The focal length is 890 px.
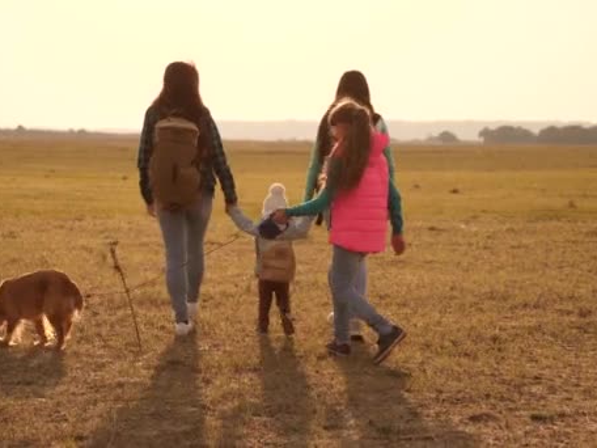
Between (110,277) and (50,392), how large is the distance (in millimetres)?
5660

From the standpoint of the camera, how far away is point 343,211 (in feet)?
23.6

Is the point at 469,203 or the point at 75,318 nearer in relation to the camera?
the point at 75,318

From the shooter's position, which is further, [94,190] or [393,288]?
[94,190]

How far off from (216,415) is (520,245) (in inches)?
461

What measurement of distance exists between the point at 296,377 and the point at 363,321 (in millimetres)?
1344

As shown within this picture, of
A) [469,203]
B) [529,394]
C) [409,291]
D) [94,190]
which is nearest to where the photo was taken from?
[529,394]

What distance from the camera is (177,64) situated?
7692 mm

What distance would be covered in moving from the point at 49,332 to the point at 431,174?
46.4 m

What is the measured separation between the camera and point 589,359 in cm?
795

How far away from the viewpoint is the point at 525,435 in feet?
19.2

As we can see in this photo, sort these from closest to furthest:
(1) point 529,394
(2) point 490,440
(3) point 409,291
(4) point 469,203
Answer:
(2) point 490,440 → (1) point 529,394 → (3) point 409,291 → (4) point 469,203

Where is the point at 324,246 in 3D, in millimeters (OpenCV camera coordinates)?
(471, 423, 16446)

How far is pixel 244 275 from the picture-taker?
495 inches

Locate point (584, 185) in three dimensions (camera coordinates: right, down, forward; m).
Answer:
(12.83, -1.73, 40.13)

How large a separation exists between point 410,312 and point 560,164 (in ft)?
226

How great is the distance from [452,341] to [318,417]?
276cm

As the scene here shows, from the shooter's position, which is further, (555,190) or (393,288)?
(555,190)

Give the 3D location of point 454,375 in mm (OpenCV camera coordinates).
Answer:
(1275, 1232, 7273)

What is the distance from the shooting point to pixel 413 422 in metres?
6.06

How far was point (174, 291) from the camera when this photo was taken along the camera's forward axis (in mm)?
8148

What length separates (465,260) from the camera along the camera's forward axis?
575 inches

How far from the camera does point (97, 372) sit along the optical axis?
7.22 metres
